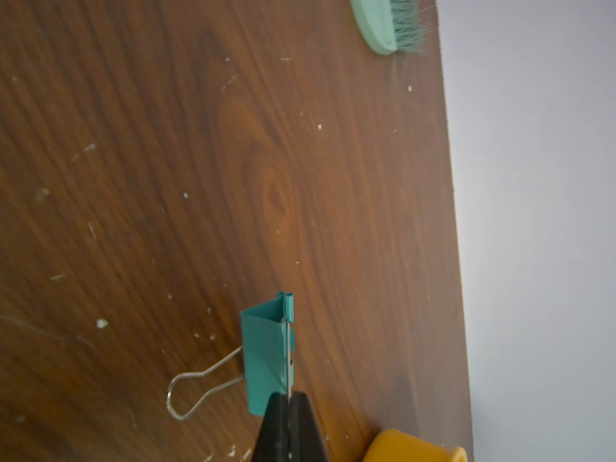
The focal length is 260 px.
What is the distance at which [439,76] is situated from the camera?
1.306ft

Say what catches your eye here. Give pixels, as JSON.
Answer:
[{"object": "teal binder clip", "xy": [264, 356]}]

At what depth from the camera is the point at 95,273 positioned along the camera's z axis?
85mm

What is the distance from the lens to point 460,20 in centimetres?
39.2

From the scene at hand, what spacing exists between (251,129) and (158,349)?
0.11 meters

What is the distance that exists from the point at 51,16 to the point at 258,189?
0.09 m

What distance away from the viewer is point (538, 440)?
553 mm

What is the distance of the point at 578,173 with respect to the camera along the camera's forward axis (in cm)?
38.5

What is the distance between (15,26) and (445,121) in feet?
1.53

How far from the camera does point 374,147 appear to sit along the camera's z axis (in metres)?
0.25

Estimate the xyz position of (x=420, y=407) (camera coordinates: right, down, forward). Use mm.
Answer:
(144, 215, 334)

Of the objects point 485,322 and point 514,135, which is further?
point 485,322

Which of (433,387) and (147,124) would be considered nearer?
(147,124)

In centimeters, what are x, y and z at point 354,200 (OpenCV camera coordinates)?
(3.7, -2.2, 22.0)

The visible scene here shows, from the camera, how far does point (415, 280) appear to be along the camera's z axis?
0.32m

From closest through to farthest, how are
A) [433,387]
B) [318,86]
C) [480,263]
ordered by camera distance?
[318,86], [433,387], [480,263]

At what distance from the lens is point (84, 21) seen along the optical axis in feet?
0.29

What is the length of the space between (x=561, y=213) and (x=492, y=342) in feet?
0.85
